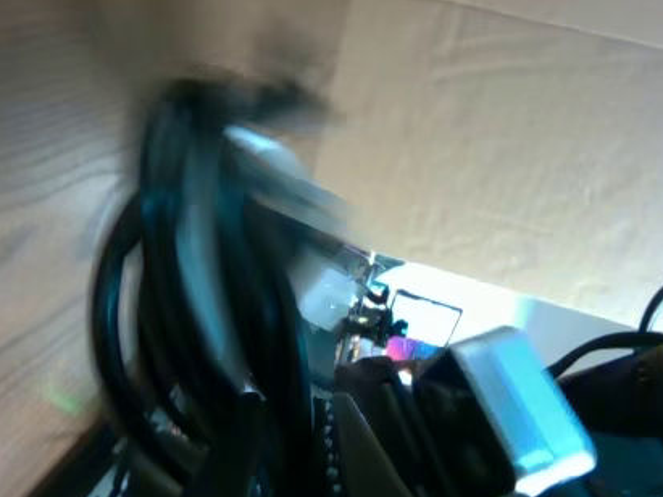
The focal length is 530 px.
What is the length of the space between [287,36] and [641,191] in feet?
1.85

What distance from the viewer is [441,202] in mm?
849

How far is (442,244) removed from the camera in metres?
0.88

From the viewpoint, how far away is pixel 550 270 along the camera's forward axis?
86.3 cm

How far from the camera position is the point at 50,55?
0.756 feet

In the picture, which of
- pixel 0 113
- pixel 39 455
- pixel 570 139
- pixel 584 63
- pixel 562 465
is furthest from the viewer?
pixel 570 139

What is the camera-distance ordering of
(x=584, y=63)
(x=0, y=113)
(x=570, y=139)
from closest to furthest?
(x=0, y=113), (x=584, y=63), (x=570, y=139)

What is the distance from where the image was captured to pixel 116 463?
38.3cm

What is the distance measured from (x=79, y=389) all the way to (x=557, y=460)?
0.32 meters

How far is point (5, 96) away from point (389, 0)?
24.84 inches

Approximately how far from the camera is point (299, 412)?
0.09m

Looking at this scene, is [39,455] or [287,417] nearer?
[287,417]

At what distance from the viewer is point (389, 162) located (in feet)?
2.74

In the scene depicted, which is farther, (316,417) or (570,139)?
(570,139)

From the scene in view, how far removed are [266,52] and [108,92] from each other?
0.24 metres

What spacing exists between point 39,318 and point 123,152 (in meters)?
0.11

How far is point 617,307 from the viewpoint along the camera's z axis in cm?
86.8

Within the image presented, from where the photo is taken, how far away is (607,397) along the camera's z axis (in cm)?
20.8

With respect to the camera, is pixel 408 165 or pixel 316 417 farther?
pixel 408 165

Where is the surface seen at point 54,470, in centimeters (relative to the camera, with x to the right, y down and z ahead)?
(-19.2, 15.4, 35.2)

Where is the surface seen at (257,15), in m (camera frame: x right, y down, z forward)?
(-0.064, -0.200, 0.441)

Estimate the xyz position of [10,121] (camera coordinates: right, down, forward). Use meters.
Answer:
(-0.142, -0.056, 0.220)

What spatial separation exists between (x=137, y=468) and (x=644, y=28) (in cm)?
77.0
